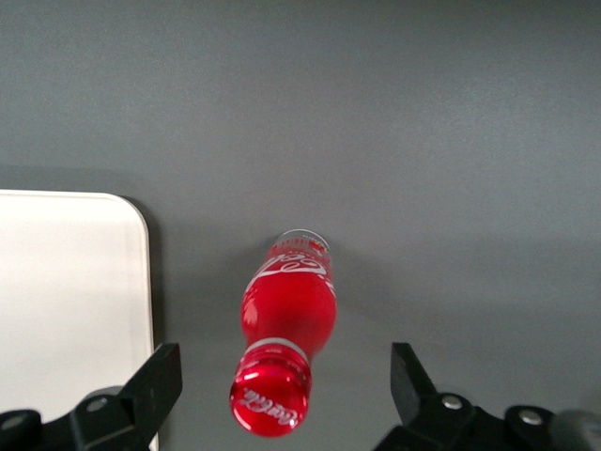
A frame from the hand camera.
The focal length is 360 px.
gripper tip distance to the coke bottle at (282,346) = 20 millimeters
